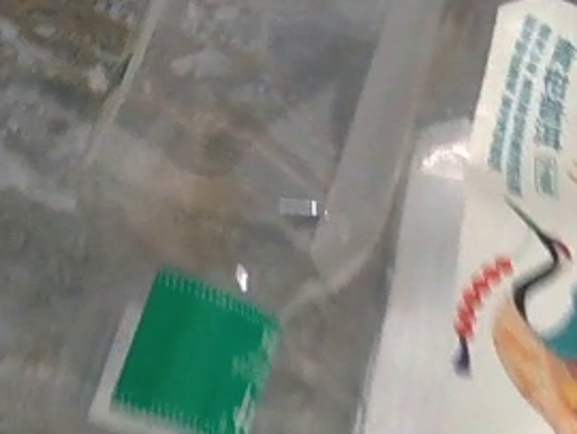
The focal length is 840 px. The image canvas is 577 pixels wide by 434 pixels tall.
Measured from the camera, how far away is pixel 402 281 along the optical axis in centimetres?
17.1

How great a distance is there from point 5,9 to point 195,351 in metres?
0.110

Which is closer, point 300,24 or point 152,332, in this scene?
point 152,332

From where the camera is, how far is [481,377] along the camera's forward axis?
0.156m

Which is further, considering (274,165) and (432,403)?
(274,165)

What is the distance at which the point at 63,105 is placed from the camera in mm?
207

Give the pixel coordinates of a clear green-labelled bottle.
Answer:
(195, 360)

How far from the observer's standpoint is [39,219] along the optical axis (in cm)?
19.6

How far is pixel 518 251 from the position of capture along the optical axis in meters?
0.173

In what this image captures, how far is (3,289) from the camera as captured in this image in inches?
7.41

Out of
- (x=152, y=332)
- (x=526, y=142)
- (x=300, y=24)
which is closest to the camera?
(x=152, y=332)

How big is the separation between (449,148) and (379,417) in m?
0.062

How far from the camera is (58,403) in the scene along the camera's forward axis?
7.29 inches

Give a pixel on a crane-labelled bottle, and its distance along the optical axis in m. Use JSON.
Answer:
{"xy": [541, 249], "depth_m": 0.175}

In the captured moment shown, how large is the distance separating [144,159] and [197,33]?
4.0cm

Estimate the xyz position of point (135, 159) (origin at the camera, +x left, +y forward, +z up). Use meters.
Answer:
(0.038, 0.210, 0.014)

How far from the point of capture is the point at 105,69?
21.4 cm

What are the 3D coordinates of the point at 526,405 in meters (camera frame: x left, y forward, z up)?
(-0.044, 0.155, -0.035)

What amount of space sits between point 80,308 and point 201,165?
0.049 m
